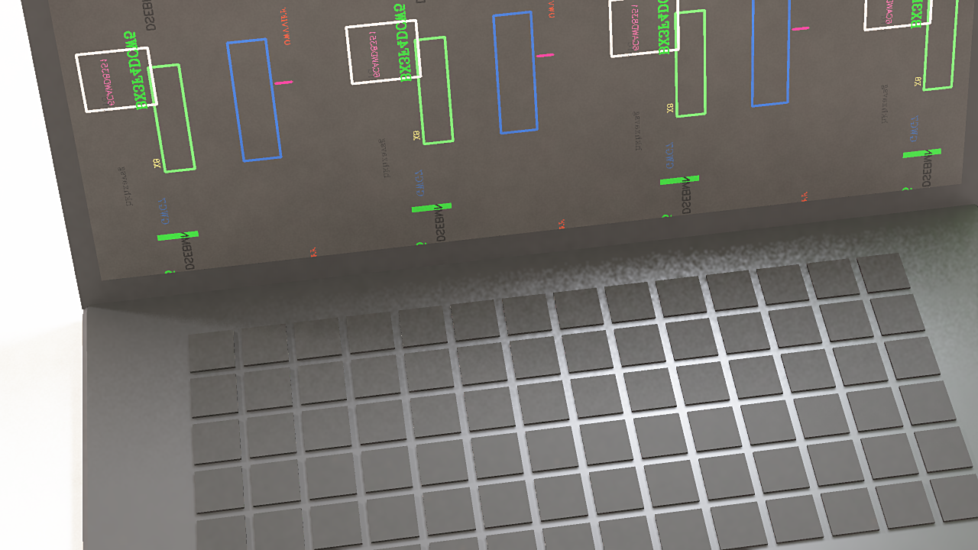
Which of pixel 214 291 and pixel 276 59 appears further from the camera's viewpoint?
pixel 214 291

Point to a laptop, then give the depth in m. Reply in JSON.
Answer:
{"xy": [521, 271], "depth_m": 0.644}

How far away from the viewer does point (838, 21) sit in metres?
0.620

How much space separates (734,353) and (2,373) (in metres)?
0.265

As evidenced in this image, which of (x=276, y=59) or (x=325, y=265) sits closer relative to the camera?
(x=276, y=59)

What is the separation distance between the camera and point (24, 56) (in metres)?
0.726

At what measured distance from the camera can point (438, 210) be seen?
635 mm

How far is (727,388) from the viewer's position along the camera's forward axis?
61.3 centimetres

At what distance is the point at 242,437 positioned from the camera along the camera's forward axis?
603 millimetres

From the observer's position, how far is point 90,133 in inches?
23.82

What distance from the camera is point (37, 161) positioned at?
0.692 meters

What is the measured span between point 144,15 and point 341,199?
0.316 ft

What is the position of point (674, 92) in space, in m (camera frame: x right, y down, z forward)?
(0.066, -0.066, 0.625)

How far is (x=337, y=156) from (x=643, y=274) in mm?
121

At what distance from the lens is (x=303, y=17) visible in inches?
23.43

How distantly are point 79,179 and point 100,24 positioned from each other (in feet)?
0.192

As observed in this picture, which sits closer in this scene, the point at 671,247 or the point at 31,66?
the point at 671,247

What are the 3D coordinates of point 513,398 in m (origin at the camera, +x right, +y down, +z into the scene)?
(0.008, 0.043, 0.612)
